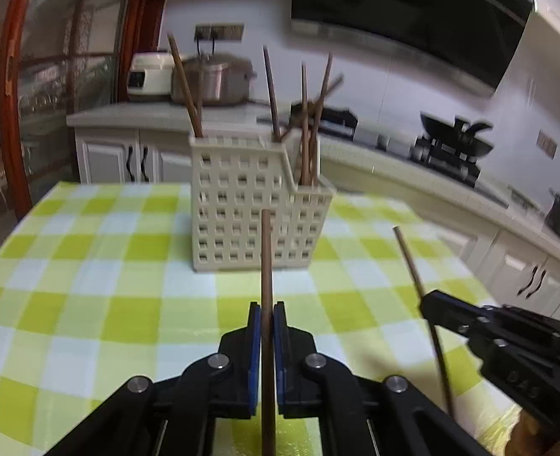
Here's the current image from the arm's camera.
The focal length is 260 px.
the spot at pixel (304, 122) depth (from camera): 293mm.
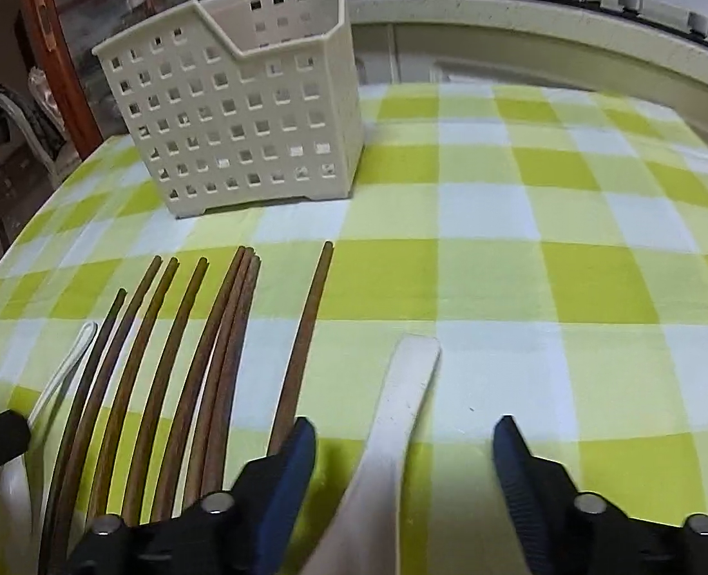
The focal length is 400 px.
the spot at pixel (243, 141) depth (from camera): 228mm.
